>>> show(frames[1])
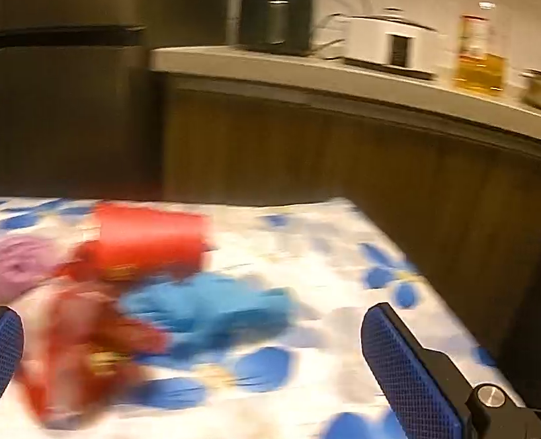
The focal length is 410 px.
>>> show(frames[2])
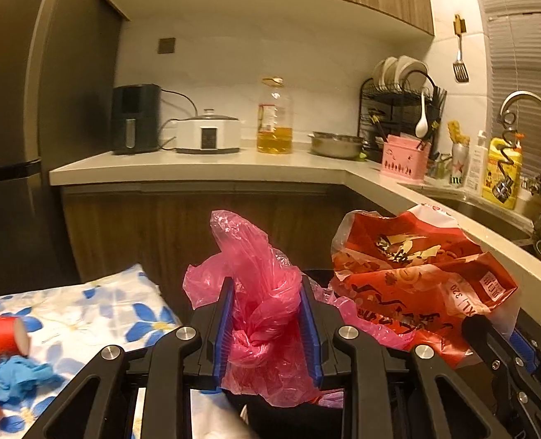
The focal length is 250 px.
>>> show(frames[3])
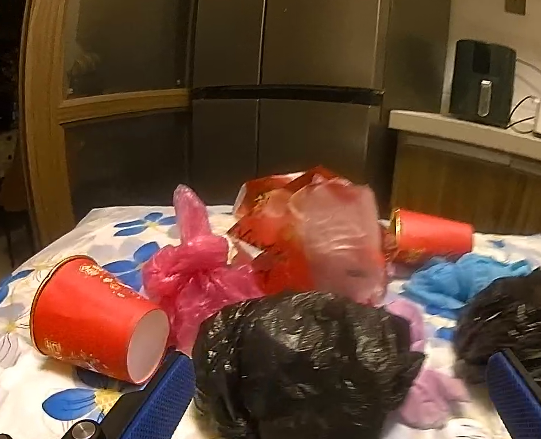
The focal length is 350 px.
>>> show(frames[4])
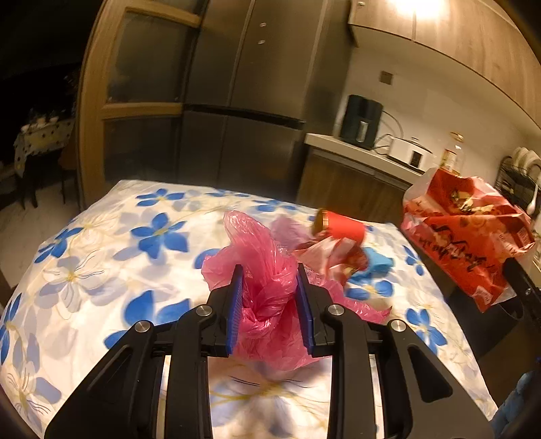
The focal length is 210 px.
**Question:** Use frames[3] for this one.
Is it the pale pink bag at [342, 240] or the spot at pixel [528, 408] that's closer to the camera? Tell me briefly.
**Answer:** Closer: the spot at pixel [528, 408]

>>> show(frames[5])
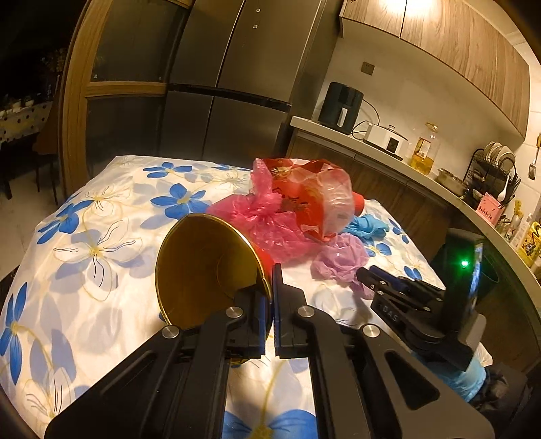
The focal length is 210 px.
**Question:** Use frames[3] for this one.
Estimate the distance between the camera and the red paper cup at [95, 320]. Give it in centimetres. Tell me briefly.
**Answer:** The depth is 18.8 cm.

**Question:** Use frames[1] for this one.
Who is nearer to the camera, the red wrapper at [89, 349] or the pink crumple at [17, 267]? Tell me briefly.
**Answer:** I'd say the red wrapper.

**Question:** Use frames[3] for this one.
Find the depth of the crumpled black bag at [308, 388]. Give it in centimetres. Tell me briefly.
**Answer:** Depth: 12.8 cm.

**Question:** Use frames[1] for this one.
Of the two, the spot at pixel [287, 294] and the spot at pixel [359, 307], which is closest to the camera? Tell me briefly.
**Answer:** The closer one is the spot at pixel [287, 294].

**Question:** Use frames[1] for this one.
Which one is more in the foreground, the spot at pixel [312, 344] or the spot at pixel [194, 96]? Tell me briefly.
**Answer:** Should be the spot at pixel [312, 344].

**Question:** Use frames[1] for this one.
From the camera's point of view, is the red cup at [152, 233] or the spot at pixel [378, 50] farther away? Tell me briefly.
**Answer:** The spot at pixel [378, 50], by depth.

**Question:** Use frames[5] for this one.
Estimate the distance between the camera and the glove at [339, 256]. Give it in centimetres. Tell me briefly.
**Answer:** Roughly 24.6 cm from the viewpoint.

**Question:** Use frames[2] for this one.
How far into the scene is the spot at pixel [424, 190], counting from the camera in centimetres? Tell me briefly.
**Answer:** Somewhere near 69.7 cm.

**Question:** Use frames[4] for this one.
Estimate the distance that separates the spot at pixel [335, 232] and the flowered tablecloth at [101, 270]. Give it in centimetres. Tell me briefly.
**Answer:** roughly 33.6 cm

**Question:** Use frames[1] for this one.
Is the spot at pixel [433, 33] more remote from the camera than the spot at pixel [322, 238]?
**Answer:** yes

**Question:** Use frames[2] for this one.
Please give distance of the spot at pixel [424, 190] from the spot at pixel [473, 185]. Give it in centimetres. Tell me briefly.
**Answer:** roughly 25.6 cm

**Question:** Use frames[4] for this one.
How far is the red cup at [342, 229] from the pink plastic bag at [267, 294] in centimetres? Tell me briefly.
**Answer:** I get 25.0 cm.

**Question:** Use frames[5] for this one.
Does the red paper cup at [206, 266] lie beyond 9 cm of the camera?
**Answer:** yes

